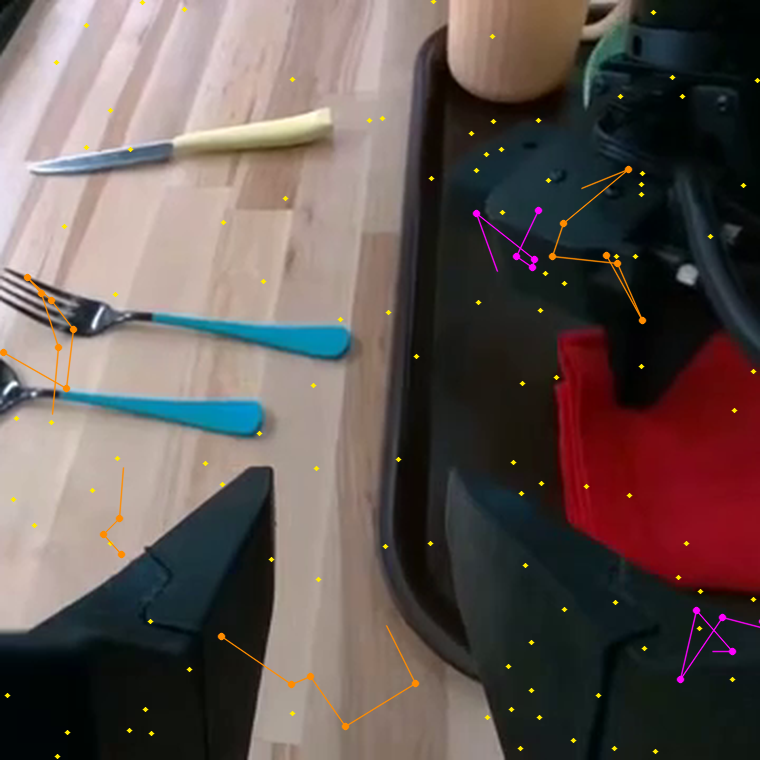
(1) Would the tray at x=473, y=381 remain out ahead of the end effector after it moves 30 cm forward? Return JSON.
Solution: {"answer": false}
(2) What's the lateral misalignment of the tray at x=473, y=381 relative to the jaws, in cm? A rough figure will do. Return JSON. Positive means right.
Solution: {"right_cm": 7}
